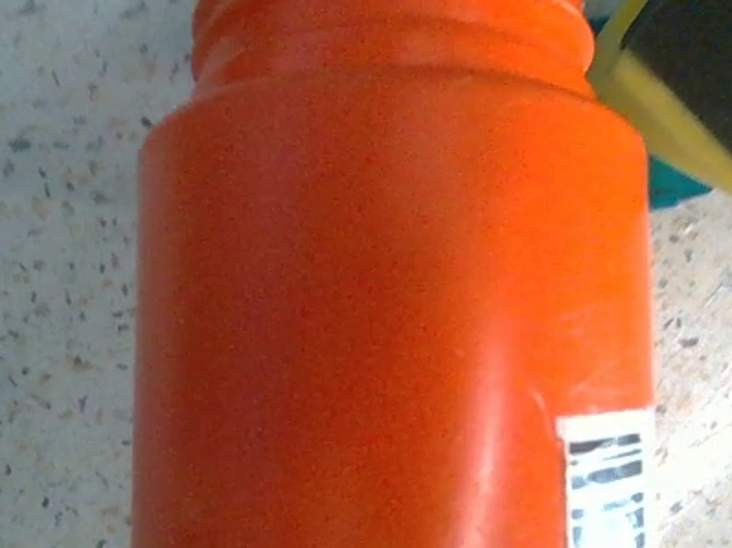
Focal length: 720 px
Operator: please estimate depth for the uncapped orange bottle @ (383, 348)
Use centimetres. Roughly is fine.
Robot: 5
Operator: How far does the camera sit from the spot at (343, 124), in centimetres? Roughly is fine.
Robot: 5
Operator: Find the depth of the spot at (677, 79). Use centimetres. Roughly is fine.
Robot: 10
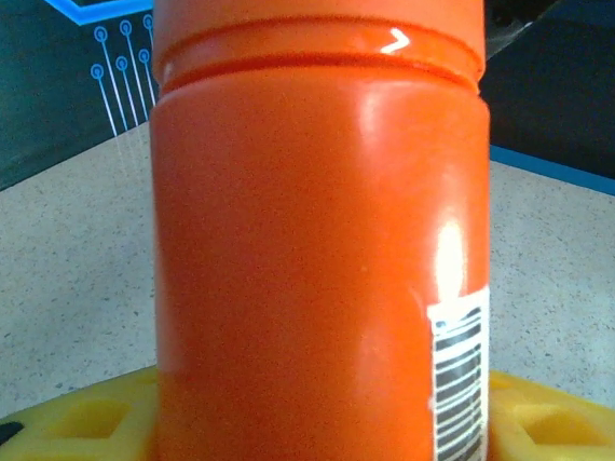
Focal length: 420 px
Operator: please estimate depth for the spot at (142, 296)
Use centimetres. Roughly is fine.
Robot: 36
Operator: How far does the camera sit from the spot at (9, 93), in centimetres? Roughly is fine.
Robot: 44
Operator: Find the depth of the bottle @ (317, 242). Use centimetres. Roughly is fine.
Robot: 5
